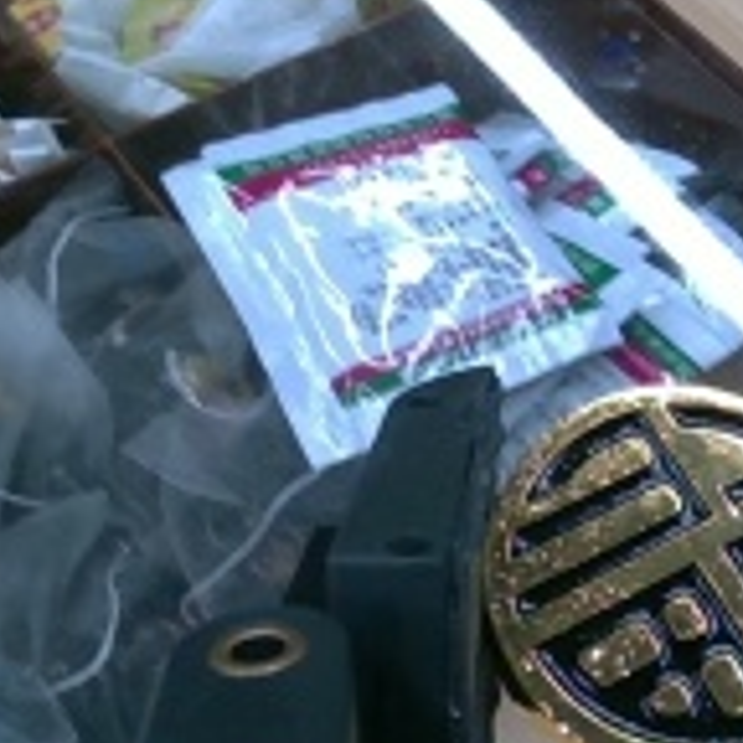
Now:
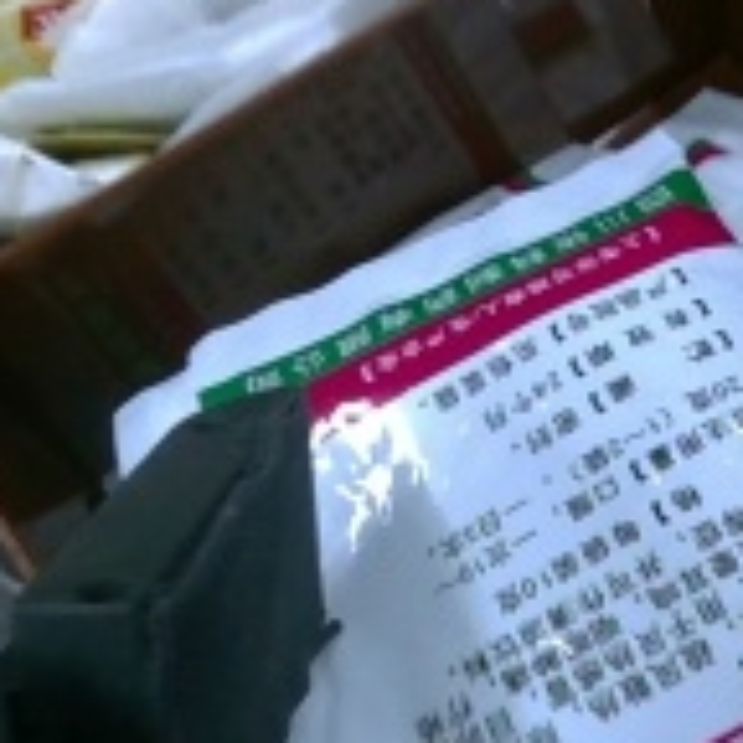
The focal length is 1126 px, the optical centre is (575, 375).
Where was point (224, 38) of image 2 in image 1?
[259, 41]
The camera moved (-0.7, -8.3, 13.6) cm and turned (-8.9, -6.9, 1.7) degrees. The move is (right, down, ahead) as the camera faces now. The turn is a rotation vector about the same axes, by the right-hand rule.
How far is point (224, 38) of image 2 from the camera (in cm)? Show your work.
Same point in image 1: (259, 41)
Lens distortion: small
Corrected for the turn = (259, 41) rotated by (8.9, 6.9, -1.7) degrees = (375, -140)
Shift in y = -140 - 38 = -178 px
Pixels from centre = -140 - 375 = -515 px
Depth = (focal length × move down - pixels from centre × move ahead) / shift = (1126 × (-8.3) - (-515) × 13.6) / (-178) = (-9345.8 - (-7004)) / (-178) = -2341.8 / (-178) = 13.2 cm
